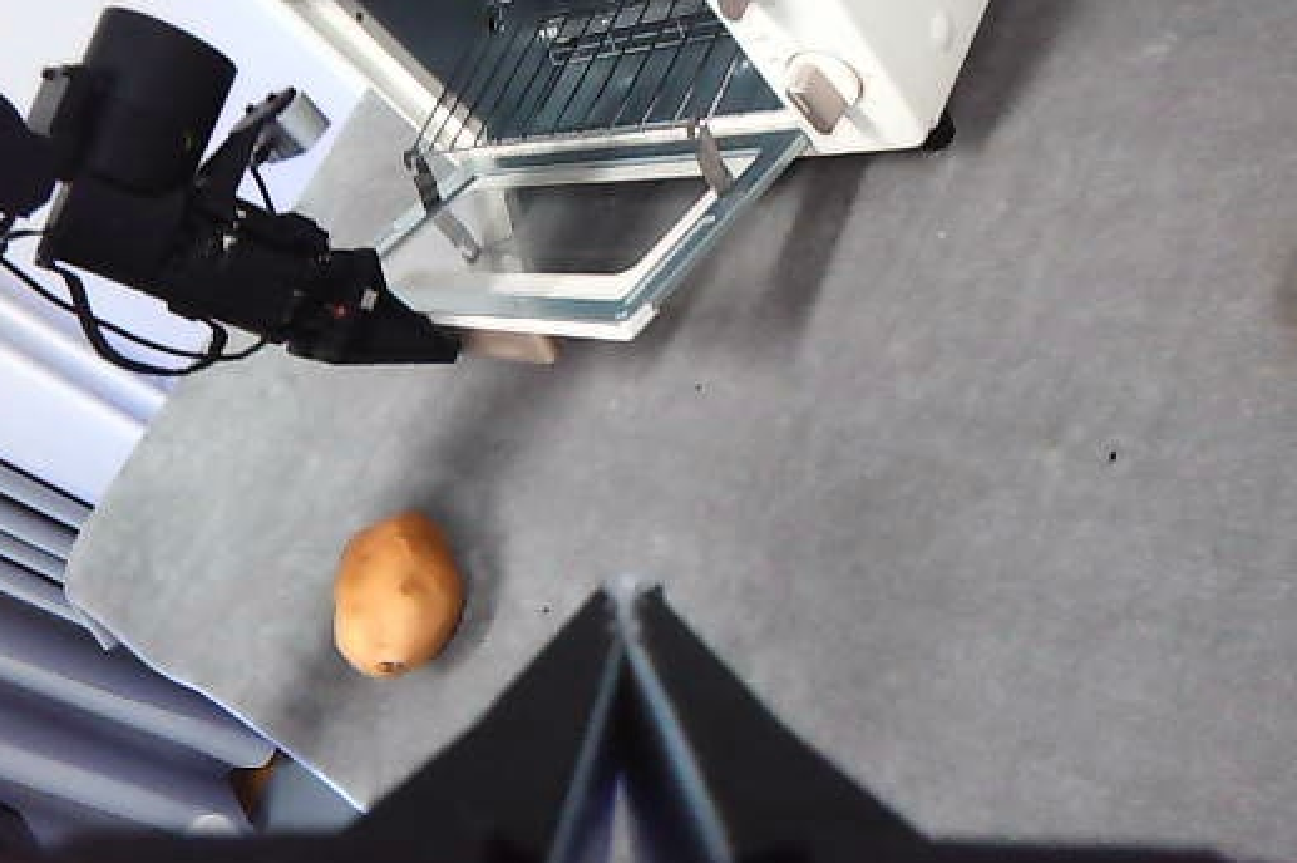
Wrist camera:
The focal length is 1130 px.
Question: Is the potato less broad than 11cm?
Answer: yes

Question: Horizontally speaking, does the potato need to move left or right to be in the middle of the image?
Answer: right

